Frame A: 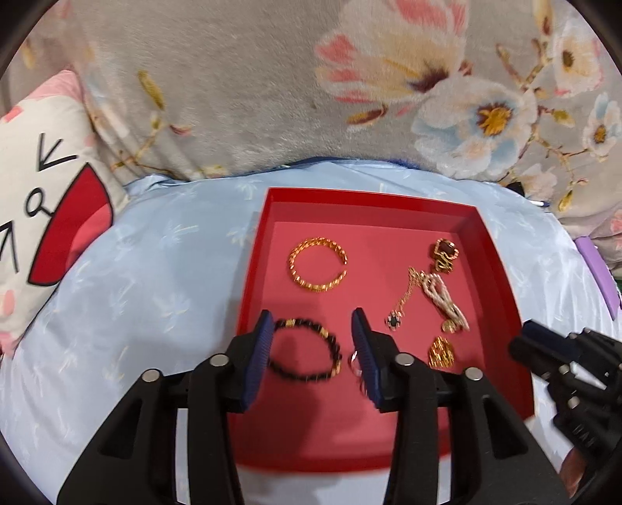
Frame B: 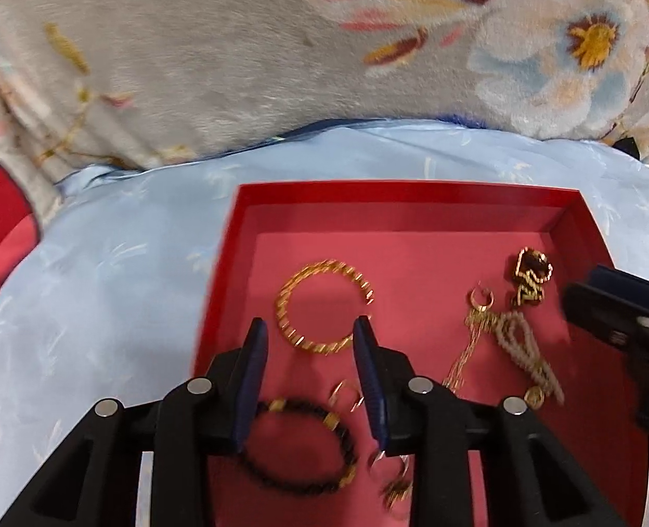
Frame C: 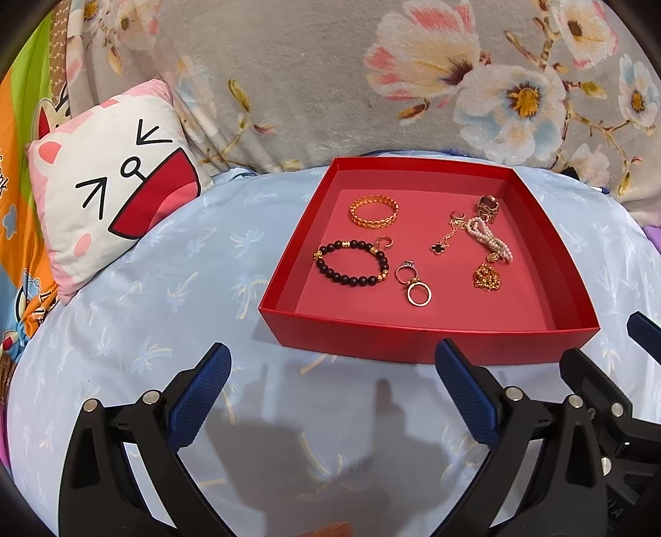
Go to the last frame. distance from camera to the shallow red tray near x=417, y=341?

About 13.7 centimeters.

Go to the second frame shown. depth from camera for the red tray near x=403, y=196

About 19.2 centimeters.

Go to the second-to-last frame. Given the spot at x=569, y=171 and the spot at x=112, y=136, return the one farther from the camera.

The spot at x=112, y=136.

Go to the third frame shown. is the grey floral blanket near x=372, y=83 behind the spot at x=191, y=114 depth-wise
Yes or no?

No.

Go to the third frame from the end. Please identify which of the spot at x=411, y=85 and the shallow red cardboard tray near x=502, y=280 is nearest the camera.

The shallow red cardboard tray near x=502, y=280.

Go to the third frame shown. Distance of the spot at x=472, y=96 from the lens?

About 28.0 centimeters.

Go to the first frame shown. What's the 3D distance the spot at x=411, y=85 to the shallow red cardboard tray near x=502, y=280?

About 24.5 centimeters.

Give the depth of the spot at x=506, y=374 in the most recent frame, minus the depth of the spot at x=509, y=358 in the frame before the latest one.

-3.0 centimeters.

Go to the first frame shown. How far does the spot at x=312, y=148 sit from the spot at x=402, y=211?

About 16.2 centimeters.

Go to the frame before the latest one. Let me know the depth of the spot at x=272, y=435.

About 15.4 centimeters.

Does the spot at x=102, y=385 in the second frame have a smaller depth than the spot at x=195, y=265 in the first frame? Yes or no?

Yes.

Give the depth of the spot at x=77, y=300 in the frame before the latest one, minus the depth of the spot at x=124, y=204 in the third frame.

-8.8 centimeters.

